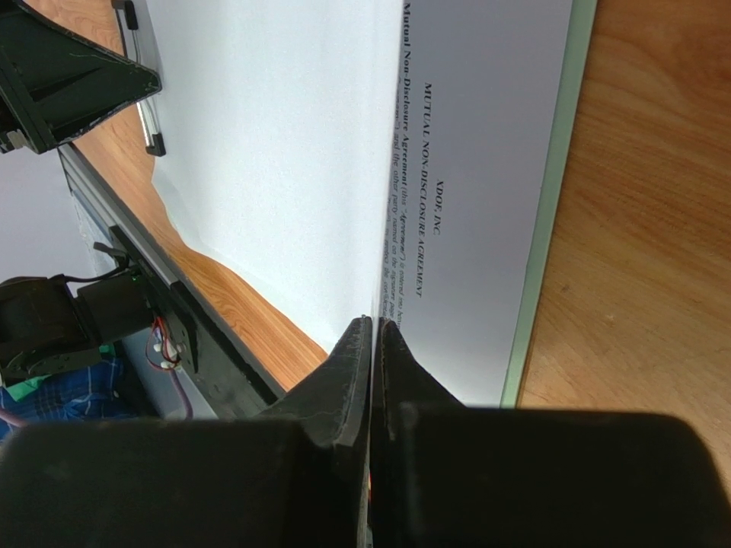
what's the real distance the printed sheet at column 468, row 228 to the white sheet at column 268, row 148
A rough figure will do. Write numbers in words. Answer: one hundred twenty-eight millimetres
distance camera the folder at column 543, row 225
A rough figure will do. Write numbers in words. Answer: one hundred thirty-six millimetres
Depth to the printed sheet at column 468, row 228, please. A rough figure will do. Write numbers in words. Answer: one hundred fifty-seven millimetres
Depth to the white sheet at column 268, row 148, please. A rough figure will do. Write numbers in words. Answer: two hundred forty-three millimetres
